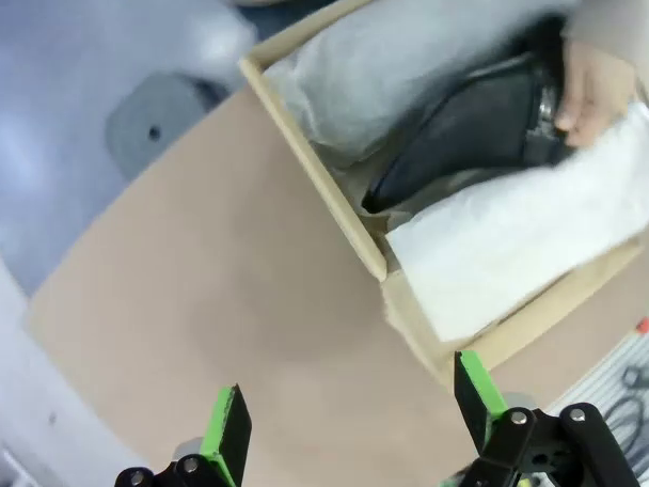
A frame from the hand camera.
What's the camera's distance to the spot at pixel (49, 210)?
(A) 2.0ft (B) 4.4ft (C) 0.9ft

(B)

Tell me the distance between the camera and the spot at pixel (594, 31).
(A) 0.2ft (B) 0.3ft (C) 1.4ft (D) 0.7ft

(D)

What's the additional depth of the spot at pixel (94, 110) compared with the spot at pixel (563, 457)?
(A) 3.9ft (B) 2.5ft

(A)

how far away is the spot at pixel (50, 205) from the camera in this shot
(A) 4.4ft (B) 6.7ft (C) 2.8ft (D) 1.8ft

(A)

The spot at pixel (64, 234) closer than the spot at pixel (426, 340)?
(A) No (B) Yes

(A)

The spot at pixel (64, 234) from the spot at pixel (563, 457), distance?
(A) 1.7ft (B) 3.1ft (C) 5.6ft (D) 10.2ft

(C)

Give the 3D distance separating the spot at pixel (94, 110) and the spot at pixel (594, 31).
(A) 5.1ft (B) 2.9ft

(A)

